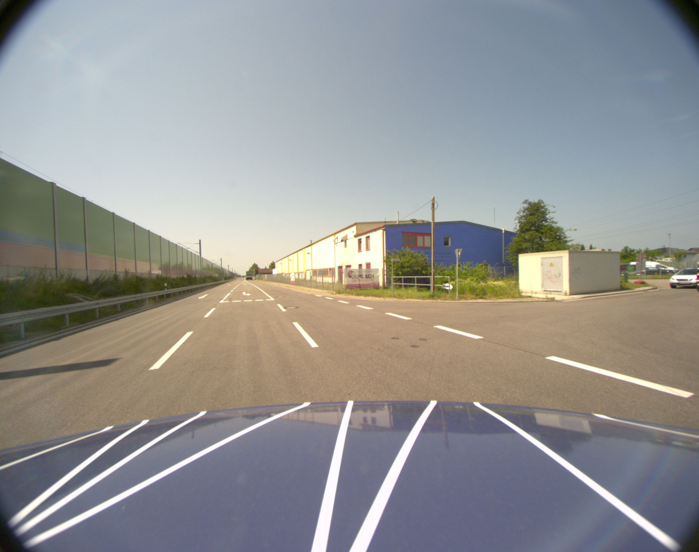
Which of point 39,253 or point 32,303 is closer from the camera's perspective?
point 32,303

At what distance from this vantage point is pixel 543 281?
16764 mm

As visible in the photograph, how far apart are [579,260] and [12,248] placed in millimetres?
29896

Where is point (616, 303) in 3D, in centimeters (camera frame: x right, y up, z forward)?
(1499, -141, 1385)

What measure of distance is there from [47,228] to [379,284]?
69.6 ft

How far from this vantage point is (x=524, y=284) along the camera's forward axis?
1786 cm

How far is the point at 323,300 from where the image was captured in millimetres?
17179

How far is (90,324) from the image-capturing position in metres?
10.0

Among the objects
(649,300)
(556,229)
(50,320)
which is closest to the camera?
(50,320)

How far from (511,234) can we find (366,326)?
3281 cm

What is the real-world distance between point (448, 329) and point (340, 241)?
30.7 meters

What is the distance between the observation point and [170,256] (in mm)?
32957

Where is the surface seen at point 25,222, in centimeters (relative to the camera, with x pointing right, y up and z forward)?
(-1502, 259, 1133)

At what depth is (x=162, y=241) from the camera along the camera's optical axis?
98.5 ft

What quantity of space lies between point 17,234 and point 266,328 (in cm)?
1301

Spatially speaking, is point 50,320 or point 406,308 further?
point 406,308

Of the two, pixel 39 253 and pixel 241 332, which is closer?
pixel 241 332

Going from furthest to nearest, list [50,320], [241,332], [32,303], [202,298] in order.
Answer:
[202,298] > [32,303] > [50,320] > [241,332]

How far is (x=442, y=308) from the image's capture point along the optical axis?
1318 centimetres

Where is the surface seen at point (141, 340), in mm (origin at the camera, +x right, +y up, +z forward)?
(-5785, -1711, 6771)

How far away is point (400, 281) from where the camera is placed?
76.4 feet

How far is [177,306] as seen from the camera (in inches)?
604

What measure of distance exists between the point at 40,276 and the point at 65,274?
1781 mm
